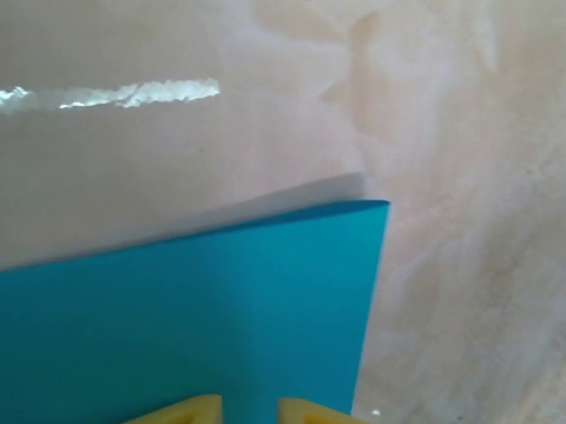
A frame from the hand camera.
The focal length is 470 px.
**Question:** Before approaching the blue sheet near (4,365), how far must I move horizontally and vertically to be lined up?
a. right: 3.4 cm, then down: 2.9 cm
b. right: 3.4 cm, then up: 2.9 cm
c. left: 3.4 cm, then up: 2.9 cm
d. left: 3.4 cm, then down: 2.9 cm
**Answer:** c

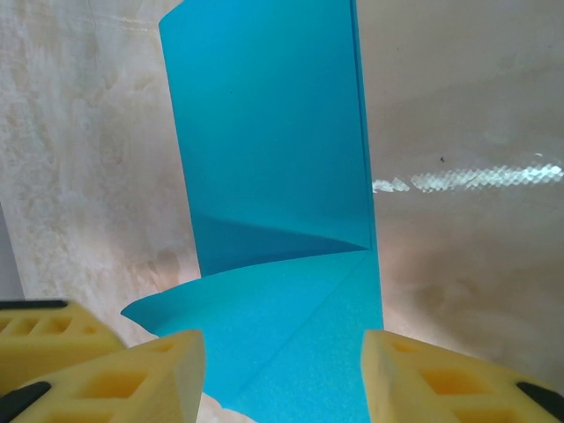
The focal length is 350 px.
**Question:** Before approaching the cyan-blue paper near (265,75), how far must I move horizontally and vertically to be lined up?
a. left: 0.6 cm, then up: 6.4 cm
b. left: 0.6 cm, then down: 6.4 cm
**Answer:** a

